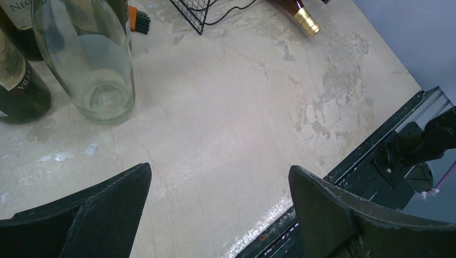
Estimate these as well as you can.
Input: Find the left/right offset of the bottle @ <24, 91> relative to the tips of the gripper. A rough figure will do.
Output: 23 centimetres left
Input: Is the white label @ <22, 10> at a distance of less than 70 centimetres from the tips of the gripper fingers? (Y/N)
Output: Y
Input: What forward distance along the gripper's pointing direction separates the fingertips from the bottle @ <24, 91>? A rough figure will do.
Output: Roughly 13 centimetres
